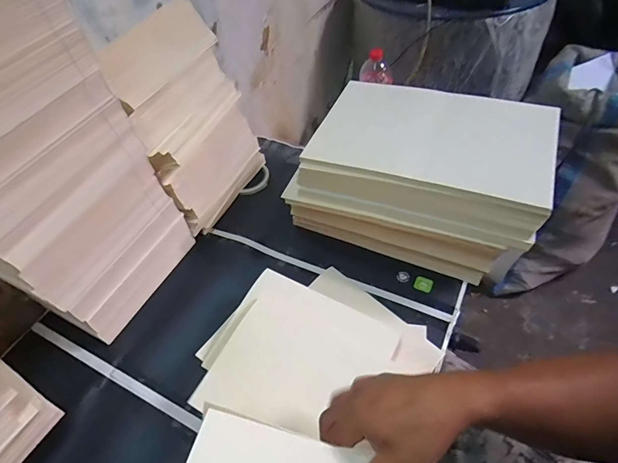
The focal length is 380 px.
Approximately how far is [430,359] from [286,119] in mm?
880

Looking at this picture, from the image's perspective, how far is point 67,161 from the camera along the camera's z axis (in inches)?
18.22

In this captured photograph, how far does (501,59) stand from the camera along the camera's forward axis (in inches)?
41.71

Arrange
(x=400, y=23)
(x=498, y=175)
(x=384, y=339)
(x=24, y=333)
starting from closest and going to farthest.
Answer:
(x=384, y=339) < (x=24, y=333) < (x=498, y=175) < (x=400, y=23)

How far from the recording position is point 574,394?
12.53 inches

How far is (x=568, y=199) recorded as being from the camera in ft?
3.928

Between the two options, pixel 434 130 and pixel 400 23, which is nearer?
pixel 434 130

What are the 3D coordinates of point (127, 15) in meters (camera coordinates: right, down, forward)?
(-0.301, -0.358, 0.637)

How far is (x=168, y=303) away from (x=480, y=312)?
3.676 feet

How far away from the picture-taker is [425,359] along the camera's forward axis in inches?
20.52

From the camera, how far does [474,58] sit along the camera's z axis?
3.500 ft

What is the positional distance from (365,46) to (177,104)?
2.953 ft

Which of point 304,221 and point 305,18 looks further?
point 305,18

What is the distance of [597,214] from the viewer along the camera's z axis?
120.5 centimetres

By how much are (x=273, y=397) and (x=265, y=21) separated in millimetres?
895

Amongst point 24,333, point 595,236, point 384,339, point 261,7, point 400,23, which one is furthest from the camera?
point 595,236

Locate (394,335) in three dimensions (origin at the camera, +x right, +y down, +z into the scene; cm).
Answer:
(11.7, 14.3, 52.8)

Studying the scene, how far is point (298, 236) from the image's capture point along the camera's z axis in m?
0.693

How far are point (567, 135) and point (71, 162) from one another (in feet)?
4.080

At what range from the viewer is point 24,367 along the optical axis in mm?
582

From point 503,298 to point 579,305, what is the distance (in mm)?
272

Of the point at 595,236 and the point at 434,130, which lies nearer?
the point at 434,130

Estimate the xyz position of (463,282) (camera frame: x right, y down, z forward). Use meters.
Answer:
(0.239, 0.080, 0.598)
